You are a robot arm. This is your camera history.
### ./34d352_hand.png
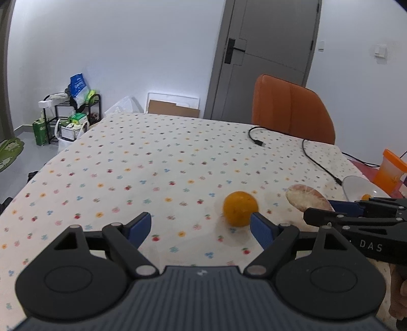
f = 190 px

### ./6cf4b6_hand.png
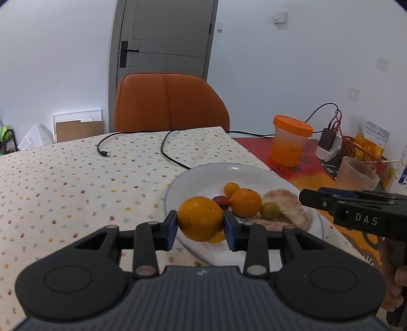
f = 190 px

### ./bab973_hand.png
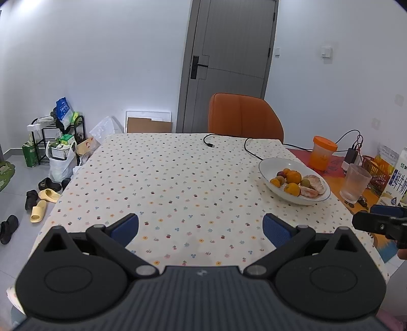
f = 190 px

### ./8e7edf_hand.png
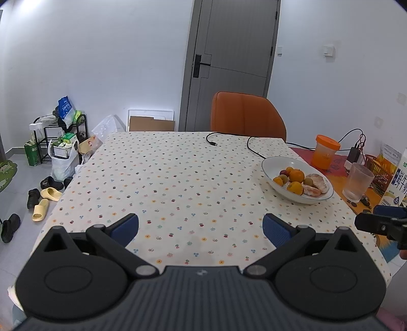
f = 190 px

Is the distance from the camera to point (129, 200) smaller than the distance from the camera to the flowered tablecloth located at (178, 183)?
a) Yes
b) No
a)
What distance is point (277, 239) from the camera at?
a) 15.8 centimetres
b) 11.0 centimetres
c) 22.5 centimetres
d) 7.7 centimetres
b)
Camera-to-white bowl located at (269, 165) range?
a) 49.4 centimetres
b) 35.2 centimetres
a)
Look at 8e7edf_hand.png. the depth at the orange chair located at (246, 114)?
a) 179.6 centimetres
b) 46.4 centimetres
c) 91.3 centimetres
c)
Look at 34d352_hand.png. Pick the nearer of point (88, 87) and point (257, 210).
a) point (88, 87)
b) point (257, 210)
b)
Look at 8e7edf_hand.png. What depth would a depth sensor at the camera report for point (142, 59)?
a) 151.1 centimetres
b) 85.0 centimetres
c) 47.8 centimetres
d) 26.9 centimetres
a)
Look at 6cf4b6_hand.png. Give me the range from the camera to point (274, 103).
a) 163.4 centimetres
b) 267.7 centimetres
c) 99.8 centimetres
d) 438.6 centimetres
c)
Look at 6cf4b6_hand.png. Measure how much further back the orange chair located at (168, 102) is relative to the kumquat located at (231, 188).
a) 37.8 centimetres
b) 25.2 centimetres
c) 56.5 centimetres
a)
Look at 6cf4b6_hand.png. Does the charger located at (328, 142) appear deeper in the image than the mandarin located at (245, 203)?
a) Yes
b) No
a)
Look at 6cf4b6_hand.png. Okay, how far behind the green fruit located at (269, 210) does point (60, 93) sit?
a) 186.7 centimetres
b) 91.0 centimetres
b)
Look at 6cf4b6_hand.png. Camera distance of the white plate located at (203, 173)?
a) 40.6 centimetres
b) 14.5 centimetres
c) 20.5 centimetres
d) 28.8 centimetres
d)
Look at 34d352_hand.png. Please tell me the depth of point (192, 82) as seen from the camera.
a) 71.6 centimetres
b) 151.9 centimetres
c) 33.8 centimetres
b)
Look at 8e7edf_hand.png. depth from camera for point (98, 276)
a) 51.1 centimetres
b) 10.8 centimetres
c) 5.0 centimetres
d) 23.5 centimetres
c)
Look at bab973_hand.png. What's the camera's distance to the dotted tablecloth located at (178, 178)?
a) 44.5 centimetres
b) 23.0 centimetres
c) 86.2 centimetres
a)
